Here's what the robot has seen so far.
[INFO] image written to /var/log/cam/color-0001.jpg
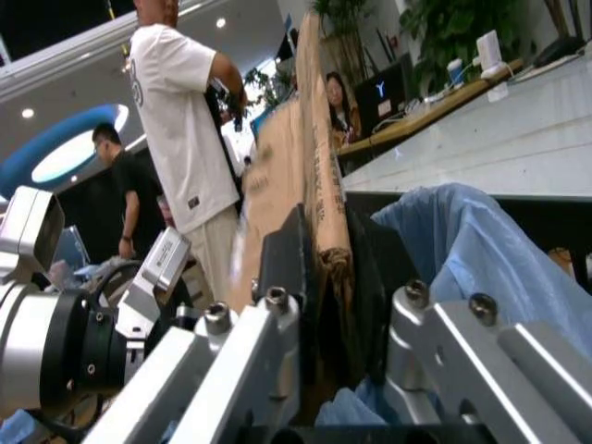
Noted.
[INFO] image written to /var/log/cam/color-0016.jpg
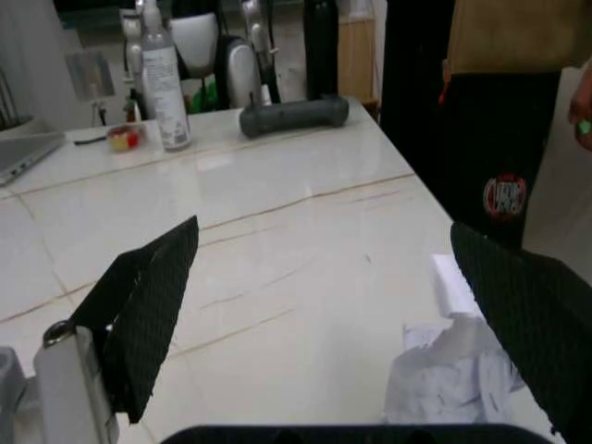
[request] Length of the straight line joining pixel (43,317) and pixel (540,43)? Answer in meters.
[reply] About 0.70 metres.
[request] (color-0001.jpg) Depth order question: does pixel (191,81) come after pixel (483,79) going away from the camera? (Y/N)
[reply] N
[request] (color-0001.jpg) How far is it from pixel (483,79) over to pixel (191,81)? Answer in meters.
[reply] They're about 1.42 metres apart.
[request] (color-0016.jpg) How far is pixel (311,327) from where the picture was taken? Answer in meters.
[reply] The depth is 0.26 metres.
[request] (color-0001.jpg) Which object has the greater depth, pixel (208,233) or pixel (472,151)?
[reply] The farther one is pixel (208,233).
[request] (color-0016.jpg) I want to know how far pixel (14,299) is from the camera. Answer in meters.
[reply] About 0.31 metres.
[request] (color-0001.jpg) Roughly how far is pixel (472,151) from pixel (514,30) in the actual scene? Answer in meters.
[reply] Around 2.77 metres.
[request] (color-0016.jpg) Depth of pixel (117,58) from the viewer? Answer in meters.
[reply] About 2.10 metres.
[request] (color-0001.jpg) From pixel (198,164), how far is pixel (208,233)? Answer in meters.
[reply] 0.23 metres
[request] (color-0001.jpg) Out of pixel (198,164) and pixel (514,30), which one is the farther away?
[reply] Pixel (514,30) sits farther back.
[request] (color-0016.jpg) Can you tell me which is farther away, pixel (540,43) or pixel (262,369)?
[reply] Pixel (540,43) is further.
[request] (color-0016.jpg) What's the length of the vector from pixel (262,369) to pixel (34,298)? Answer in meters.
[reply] roughly 0.26 metres
